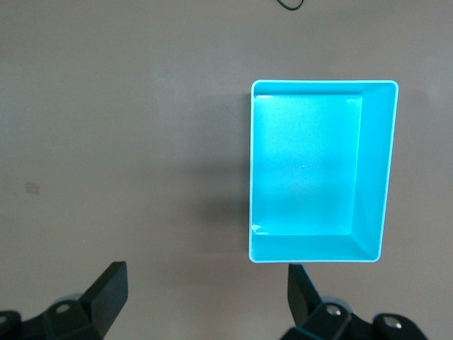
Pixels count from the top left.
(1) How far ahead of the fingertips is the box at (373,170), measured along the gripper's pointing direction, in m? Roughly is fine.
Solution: Approximately 0.35 metres
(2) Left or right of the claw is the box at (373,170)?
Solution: Right
